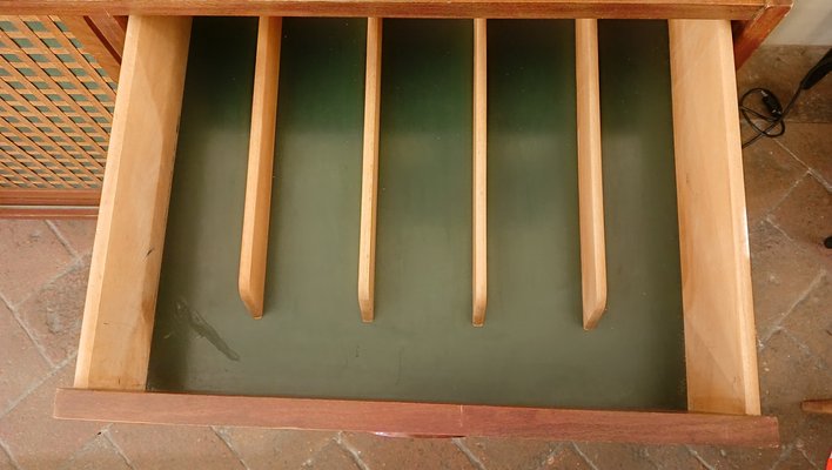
What distance separates the light colored wood strip at [712, 221] from the camera, in centimeters? Format: JSON
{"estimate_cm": 115.2}

What distance separates the open wooden drawer from the camera, in centimeters? Format: JSON
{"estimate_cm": 120.4}

What distance separates the wooden board at [418, 418] from the camera, in centimeters? Format: JSON
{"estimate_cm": 106.7}

What distance separates the green drawer liner from the camera, in centimeters? Format: JSON
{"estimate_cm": 124.7}

What's the span of the open wooden drawer along its longest direction, in centimeters? Format: JSON
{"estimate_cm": 69.4}

The green drawer liner — how wide is it in reality, in centimeters? Format: JSON
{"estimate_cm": 56.8}

